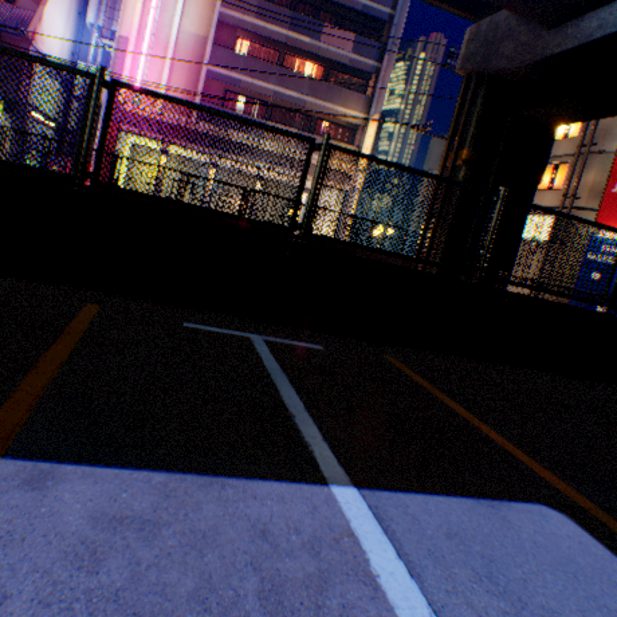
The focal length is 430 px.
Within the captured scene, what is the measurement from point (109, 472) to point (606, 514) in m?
2.59

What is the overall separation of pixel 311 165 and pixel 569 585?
25.9m

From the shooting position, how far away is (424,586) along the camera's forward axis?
166 cm

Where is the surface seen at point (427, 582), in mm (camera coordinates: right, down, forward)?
(402, 954, 1681)

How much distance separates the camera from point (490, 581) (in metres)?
1.79

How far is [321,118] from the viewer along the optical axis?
86.4 feet

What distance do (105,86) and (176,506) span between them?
4.14 metres

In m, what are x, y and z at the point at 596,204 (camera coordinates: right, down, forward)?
(14.76, -5.63, 23.38)

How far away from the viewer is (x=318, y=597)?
1466 millimetres

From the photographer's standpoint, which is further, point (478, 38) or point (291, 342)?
point (478, 38)

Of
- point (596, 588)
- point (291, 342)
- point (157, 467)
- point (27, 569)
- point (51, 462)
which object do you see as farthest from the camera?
point (291, 342)

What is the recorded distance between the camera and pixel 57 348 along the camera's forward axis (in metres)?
2.66

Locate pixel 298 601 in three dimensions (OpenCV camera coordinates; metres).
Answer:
(-0.05, 0.89, 1.43)

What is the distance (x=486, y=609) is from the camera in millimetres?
1647

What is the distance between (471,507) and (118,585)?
1655 mm

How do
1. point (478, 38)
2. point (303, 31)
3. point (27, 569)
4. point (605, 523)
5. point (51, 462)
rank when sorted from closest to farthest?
1. point (27, 569)
2. point (51, 462)
3. point (605, 523)
4. point (478, 38)
5. point (303, 31)

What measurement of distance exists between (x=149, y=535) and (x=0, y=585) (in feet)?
1.41

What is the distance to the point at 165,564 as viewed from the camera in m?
1.40

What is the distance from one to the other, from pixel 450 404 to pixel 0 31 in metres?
26.3

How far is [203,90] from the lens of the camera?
23.7 m

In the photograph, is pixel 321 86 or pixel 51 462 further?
pixel 321 86

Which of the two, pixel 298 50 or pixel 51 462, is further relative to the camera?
pixel 298 50

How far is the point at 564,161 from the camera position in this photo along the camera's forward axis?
25006 mm
